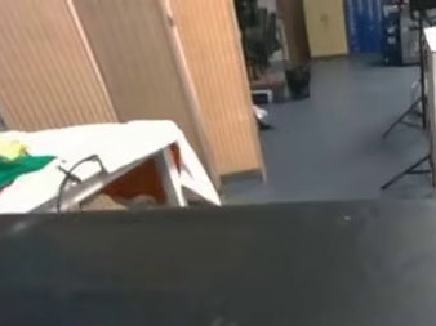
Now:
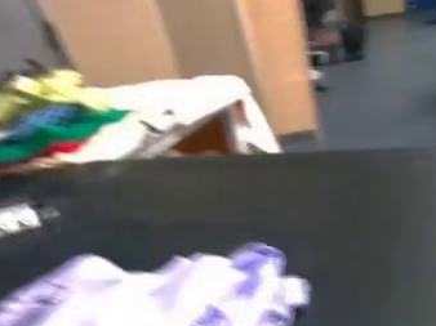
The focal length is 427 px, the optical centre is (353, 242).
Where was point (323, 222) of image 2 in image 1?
[354, 308]
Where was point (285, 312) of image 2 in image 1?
out of view
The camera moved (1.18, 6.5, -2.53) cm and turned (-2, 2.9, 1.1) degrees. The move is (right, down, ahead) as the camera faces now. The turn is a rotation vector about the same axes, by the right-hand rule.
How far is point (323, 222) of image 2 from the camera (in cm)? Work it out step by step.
Same point in image 1: (354, 308)
Lens distortion: small
With the camera's turn undone = (354, 308) rotated by (2, -2.9, -1.1) degrees = (334, 293)
Parallax in y = 293 - 222 = 71 px
Pixels from centre = 293 - 242 = 51 px
Depth = (focal length * move down - pixels from centre * move ahead) / parallax = (427 * 6.5 - 51 * (-2.53)) / 71 = (2775.5 - (-129.03)) / 71 = 2904.53 / 71 = 40.9 cm
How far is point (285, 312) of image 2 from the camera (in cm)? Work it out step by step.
Same point in image 1: out of view, so can't triangulate
Depth ~ 29.1 cm
